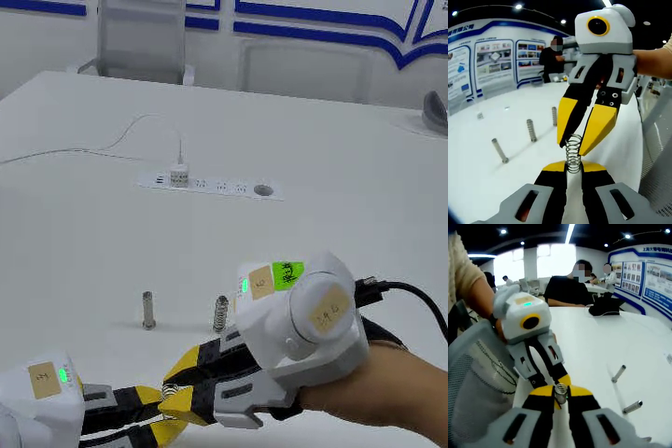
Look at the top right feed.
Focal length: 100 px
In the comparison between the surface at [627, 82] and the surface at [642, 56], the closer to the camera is the surface at [627, 82].
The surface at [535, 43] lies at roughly 2173 mm from the camera.
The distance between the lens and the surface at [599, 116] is 75 mm.
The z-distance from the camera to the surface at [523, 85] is 2306 mm.
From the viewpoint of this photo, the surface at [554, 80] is 1458 mm away.
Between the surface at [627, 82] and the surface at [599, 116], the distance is 47 mm.
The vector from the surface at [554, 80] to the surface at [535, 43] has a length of 1650 mm.
